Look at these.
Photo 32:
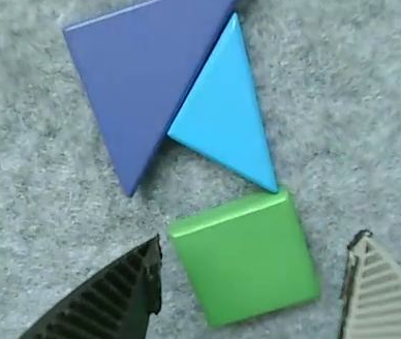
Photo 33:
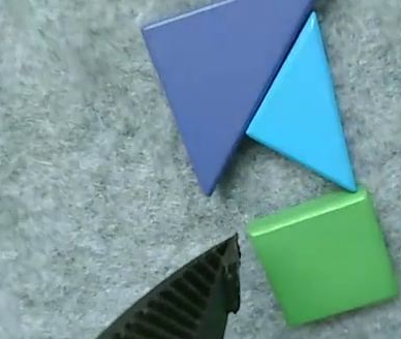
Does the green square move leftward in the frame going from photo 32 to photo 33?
No.
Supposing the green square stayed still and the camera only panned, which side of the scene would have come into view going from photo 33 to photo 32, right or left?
Right.
